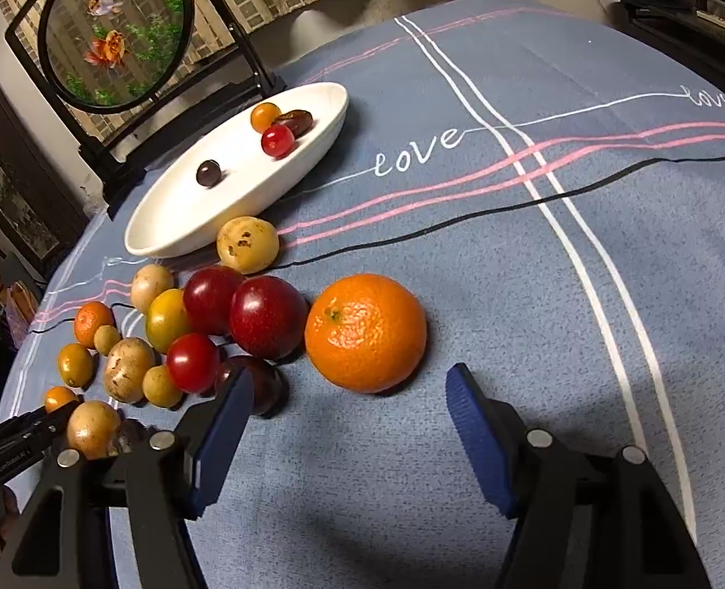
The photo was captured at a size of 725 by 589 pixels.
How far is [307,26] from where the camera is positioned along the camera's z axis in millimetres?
837

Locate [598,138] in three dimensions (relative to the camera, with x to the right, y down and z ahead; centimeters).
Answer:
(13.4, -8.6, 14.9)

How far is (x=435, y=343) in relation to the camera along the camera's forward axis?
0.138 m

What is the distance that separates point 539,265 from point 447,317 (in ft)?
0.152

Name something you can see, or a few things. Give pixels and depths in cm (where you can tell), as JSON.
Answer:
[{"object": "dark plum", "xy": [265, 387], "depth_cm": 14.1}, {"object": "large mandarin", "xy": [365, 332], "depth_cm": 11.7}, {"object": "held fruit", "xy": [59, 398]}, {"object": "blue tablecloth", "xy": [413, 149], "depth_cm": 21.9}]

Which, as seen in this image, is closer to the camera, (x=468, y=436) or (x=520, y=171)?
(x=468, y=436)

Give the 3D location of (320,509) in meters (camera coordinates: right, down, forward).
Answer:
(-0.015, 0.082, 0.114)

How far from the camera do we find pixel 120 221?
426mm

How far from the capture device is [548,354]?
0.376ft

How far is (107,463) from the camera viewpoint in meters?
0.066

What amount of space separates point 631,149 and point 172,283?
323 mm

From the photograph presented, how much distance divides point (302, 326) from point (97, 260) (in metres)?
0.433

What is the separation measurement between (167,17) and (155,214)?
0.312 meters

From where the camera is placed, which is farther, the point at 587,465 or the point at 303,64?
the point at 303,64

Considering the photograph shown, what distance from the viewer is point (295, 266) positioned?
0.202m

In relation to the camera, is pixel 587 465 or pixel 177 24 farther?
pixel 177 24

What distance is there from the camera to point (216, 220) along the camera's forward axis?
0.211 meters

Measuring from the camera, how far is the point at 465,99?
22.9 cm
